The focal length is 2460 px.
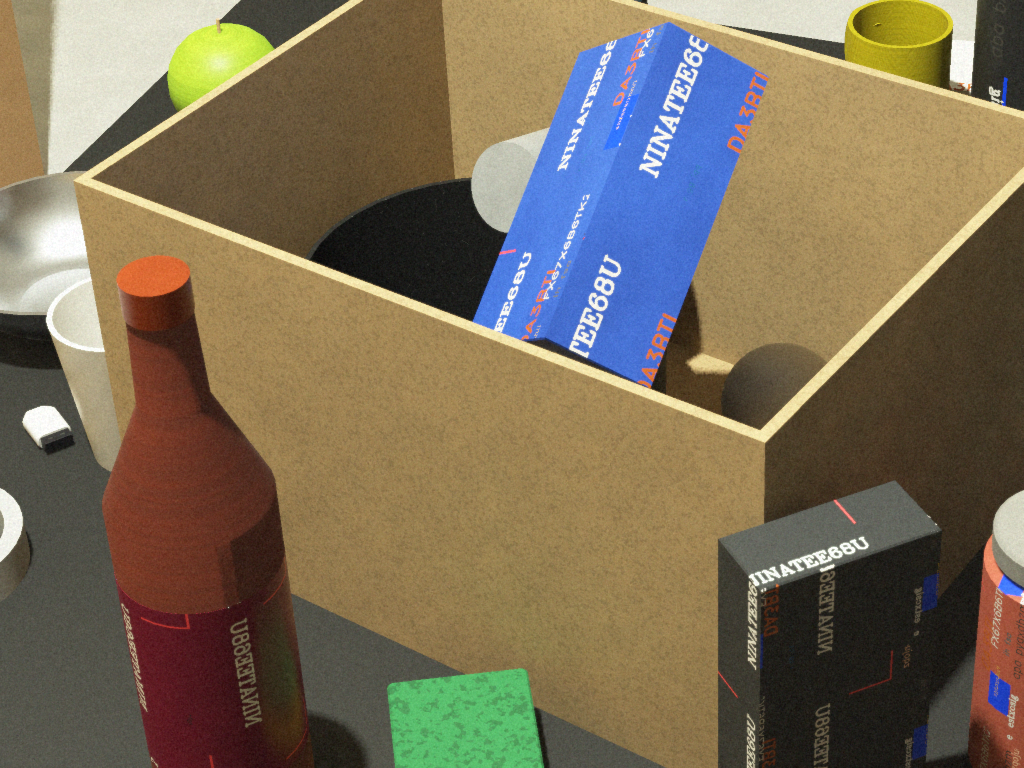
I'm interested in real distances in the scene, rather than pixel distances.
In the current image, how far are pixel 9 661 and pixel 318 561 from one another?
16.7 centimetres

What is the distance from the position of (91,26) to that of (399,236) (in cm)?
184.0

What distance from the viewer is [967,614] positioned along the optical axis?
1260mm

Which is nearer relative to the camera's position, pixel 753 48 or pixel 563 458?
pixel 563 458

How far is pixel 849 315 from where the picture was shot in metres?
1.365

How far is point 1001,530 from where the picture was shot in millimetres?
1088

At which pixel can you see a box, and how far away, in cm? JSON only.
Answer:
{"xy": [623, 200], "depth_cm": 114.9}

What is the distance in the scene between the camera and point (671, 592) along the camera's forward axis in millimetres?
1113

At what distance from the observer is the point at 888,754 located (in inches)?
43.55

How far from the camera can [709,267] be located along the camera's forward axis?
141.0cm

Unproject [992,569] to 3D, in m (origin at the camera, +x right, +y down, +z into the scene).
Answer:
(0.214, 0.083, 1.094)

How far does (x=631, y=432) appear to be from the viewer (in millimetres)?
1074

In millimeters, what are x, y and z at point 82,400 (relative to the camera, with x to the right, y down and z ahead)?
(-238, 9, 1359)

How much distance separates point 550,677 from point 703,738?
0.290ft

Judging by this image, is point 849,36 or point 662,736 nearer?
point 662,736

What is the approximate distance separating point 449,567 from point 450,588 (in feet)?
0.046

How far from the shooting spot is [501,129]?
1.453 meters

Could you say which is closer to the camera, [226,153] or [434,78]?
[226,153]
